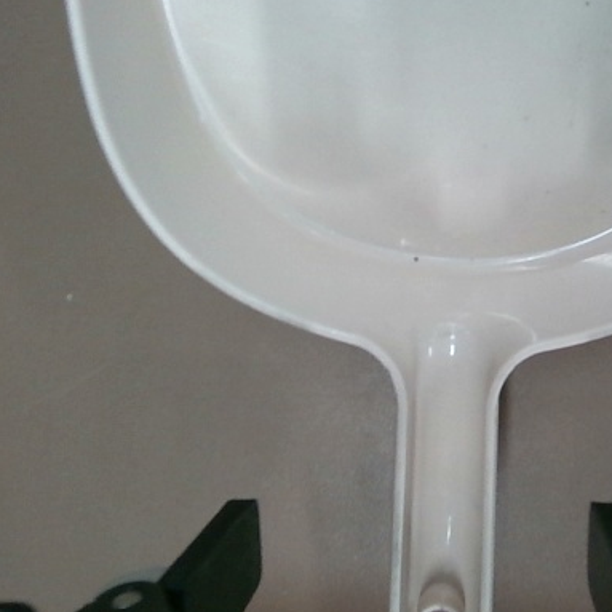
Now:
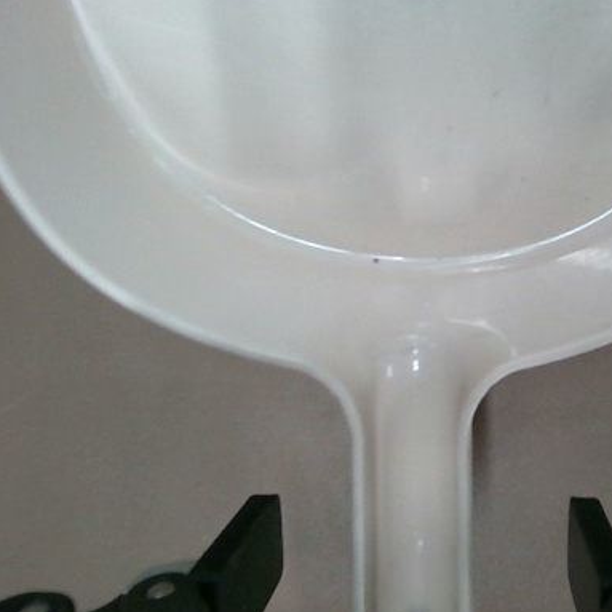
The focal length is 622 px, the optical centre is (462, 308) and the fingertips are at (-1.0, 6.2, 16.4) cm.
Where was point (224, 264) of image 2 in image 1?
[290, 256]
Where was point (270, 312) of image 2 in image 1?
[331, 298]
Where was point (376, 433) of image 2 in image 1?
[417, 403]
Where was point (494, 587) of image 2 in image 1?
[507, 559]
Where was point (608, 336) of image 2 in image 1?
out of view
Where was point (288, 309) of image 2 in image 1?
[345, 296]
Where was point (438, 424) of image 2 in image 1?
[469, 398]
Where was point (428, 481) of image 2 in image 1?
[458, 446]
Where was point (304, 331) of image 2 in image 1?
[359, 315]
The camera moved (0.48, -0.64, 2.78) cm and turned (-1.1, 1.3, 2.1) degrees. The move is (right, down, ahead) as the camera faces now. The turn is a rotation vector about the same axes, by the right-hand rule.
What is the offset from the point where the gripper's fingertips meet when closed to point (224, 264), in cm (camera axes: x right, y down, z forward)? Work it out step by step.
Match in image 1: (290, 256)
Lens distortion: small
Corrected for the turn = (290, 256) rotated by (1.1, -1.3, -2.1) degrees = (272, 250)
Parallax in x = 272 - 224 = 48 px
Pixels from centre = 272 - 462 = -190 px
Depth = (focal length × move right - pixels from centre × move ahead) / parallax = (622 × 0.48 - (-190) × 2.78) / 48 = (298.56 - (-528.2)) / 48 = 826.76 / 48 = 17.2 cm
Right of the camera = (x - centre x) × depth / focal length = (224 - 462) × 17.2 / 622 = -6.6 cm
Down from the camera = (y - centre y) × depth / focal length = (264 - 308) × 17.2 / 622 = -1.2 cm
From the fingertips = (right, down, depth) - fingertips = (-6.6, -1.2, 17.2) - (-1.0, 6.2, 16.4) = (-5.6, -7.4, 0.8) cm
Between the fingers? no
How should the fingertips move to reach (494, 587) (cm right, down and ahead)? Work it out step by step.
Match in image 1: (507, 559)
Lens distortion: small
Corrected for the turn = (507, 559) rotated by (1.1, -1.3, -2.1) degrees = (501, 543)
Parallax in y = 543 - 587 = -44 px
Pixels from centre = 543 - 308 = 235 px
Depth = (focal length × move down - pixels from centre × move ahead) / parallax = (622 × (-0.64) - 235 × 2.78) / (-44) = (-398.08 - 653.3) / (-44) = -1051.38 / (-44) = 23.9 cm
Right of the camera = (x - centre x) × depth / focal length = (494 - 462) × 23.9 / 622 = 1.2 cm
Down from the camera = (y - centre y) × depth / focal length = (587 - 308) × 23.9 / 622 = 10.7 cm
From the fingertips = (right, down, depth) - fingertips = (1.2, 10.7, 23.9) - (-1.0, 6.2, 16.4) = (2.2, 4.5, 7.5) cm
Between the fingers? no
